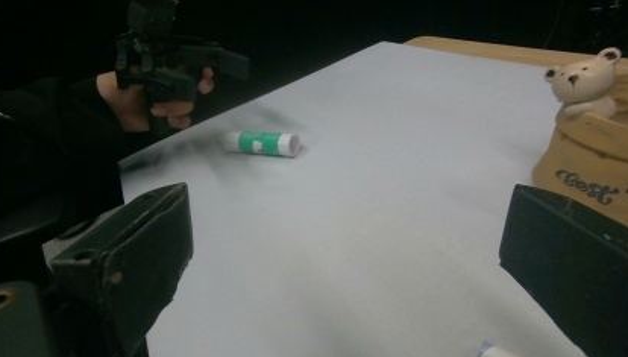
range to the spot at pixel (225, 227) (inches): 11.9
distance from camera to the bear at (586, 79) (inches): 7.1
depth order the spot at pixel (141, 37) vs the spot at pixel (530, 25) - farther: spot at pixel (530, 25)
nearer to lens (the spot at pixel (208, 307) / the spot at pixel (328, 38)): spot at pixel (208, 307)
